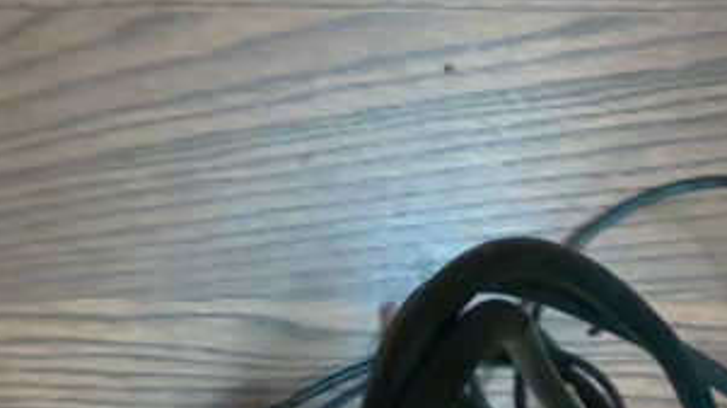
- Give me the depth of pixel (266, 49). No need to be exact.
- Pixel (266, 49) sits about 33 centimeters away.
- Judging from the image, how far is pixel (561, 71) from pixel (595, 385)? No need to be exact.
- Best guess: 13 centimeters.
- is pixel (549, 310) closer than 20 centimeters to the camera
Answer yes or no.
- no
